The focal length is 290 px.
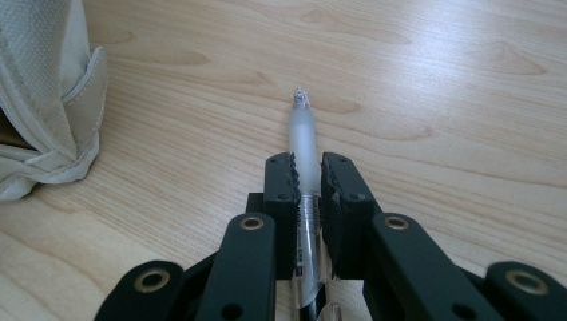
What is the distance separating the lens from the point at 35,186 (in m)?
0.118

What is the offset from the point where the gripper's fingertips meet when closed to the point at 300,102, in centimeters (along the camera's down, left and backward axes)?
(-3.3, 0.1, -2.2)

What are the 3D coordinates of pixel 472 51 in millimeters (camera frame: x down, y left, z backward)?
(-58, -102, -155)

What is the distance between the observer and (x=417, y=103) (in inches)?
5.41

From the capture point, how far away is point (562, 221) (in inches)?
4.24

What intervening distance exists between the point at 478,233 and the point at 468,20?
0.131 m

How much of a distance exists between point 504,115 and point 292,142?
104mm

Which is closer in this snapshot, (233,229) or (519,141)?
(233,229)

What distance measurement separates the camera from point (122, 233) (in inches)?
4.25

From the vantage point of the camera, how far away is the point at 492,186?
0.115 m

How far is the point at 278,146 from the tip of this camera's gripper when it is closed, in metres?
0.018

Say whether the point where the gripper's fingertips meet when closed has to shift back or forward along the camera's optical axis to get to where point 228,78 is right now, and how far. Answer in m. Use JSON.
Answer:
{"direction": "forward", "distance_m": 0.036}

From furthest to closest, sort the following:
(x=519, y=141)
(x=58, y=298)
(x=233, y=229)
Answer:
(x=519, y=141), (x=58, y=298), (x=233, y=229)

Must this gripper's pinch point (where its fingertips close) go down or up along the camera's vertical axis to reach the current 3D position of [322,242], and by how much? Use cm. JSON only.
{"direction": "down", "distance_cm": 1.8}

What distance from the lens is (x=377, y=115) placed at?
13.4cm

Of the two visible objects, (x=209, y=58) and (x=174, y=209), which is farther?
(x=209, y=58)

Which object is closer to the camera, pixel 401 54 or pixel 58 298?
pixel 58 298

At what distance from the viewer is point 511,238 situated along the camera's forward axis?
10.5 cm

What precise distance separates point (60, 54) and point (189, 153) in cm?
5.6

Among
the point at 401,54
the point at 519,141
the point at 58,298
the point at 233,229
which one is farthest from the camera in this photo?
the point at 401,54

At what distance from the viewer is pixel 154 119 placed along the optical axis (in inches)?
5.32

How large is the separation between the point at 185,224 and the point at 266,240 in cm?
5.8

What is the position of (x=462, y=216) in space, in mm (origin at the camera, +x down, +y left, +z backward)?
(21, -68, -109)

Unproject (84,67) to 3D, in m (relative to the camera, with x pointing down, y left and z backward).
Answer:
(-0.035, 0.076, -0.110)

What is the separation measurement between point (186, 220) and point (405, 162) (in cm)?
9.1

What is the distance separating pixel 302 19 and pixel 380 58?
0.053 m

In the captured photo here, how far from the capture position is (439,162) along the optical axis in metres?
0.121
